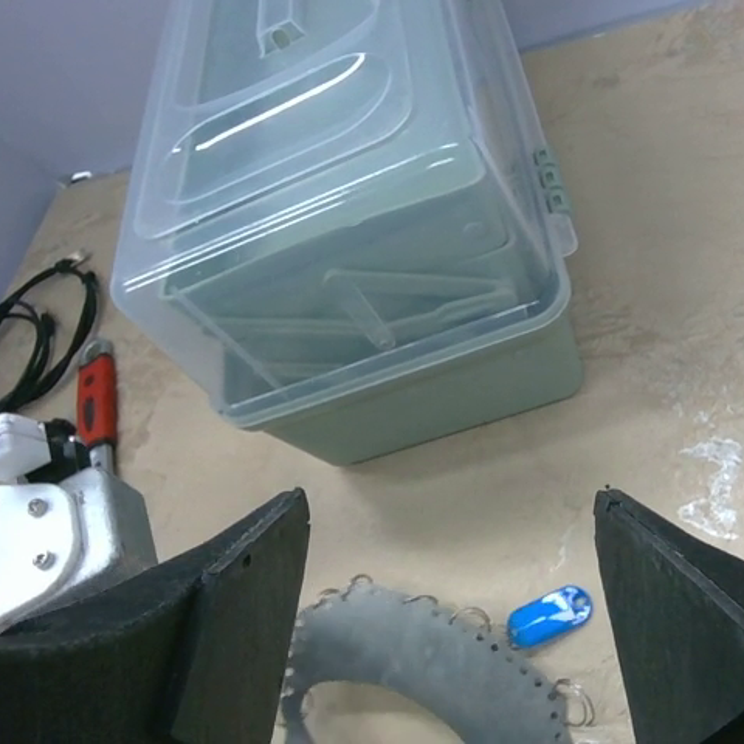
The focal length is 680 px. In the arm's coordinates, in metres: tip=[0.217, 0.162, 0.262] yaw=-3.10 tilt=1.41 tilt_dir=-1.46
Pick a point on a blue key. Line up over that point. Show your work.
Blue key: at (546, 619)
Going straight down, the gripper lands at: (641, 680)
Offset right in the picture ≈ -0.045 m
Offset up in the picture ≈ 0.033 m
Picture right, in the arm's axes = (cos(yaw), sin(yaw)) = (cos(-3.10), sin(-3.10)) = (-0.999, -0.042)
Picture up, in the arm's axes = (-sin(yaw), cos(yaw)) = (0.042, -0.999)
Move = offset right × picture right + offset up × picture up = -0.045 × (-0.999, -0.042) + 0.033 × (0.042, -0.999) = (0.046, -0.031) m
Goal = tip + move = (0.217, 0.162) + (0.046, -0.031) = (0.263, 0.131) m
Distance to move = √(0.046² + (-0.031)²) = 0.055 m
Lined up before the move (within 0.02 m)? 0.055 ≥ 0.02, so no
